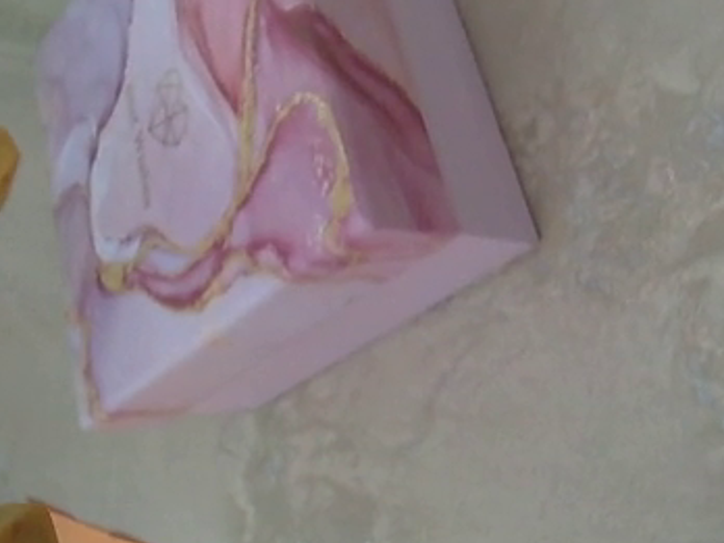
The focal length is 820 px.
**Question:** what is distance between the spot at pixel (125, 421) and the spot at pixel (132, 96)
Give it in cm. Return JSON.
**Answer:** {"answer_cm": 10.4}

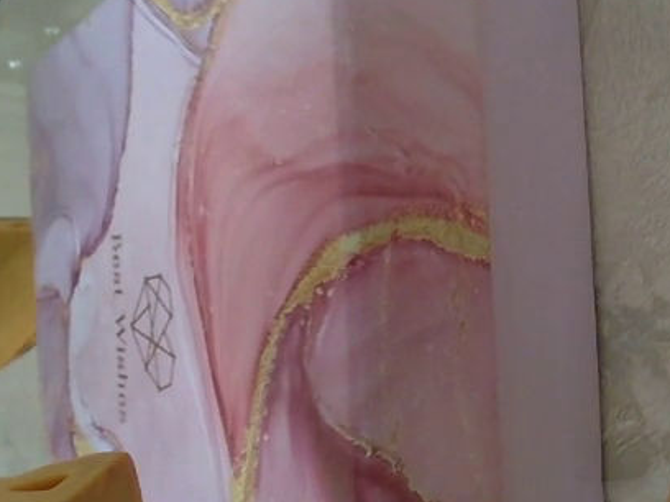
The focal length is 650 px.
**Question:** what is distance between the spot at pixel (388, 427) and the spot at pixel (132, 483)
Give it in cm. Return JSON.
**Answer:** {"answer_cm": 3.8}

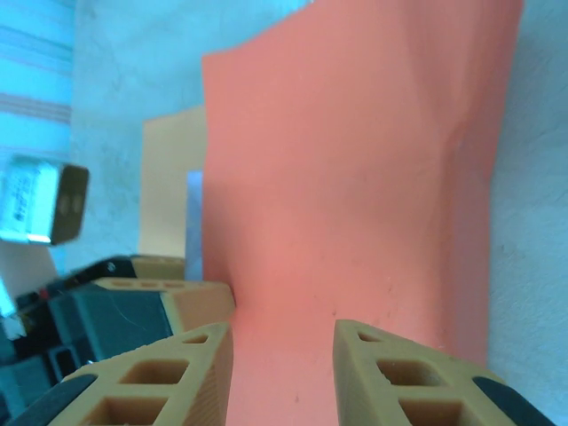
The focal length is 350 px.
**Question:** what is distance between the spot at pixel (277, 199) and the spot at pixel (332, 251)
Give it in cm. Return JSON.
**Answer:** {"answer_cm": 3.8}

